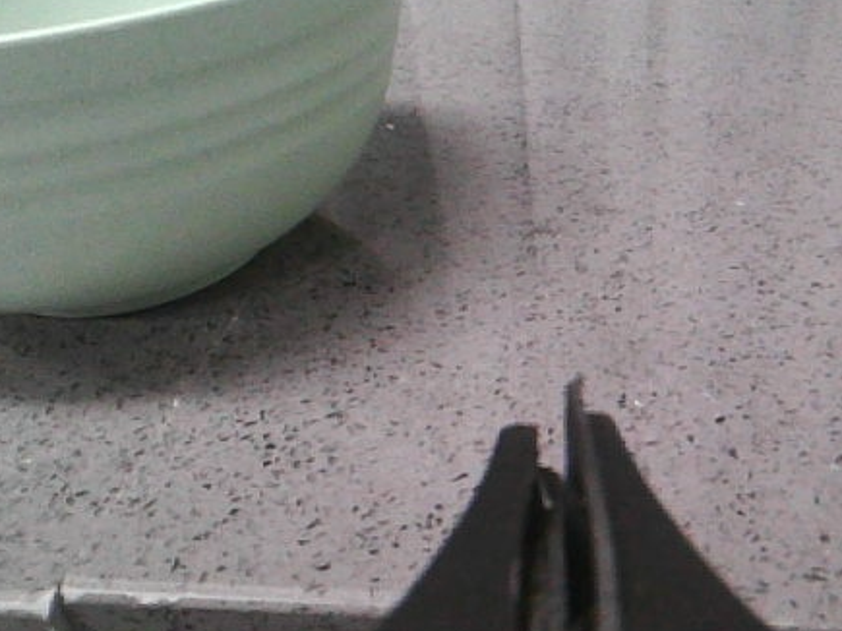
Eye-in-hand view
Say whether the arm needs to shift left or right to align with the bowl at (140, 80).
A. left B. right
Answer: A. left
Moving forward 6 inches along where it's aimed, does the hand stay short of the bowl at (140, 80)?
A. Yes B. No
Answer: B. No
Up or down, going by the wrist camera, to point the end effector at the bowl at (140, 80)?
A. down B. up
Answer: B. up
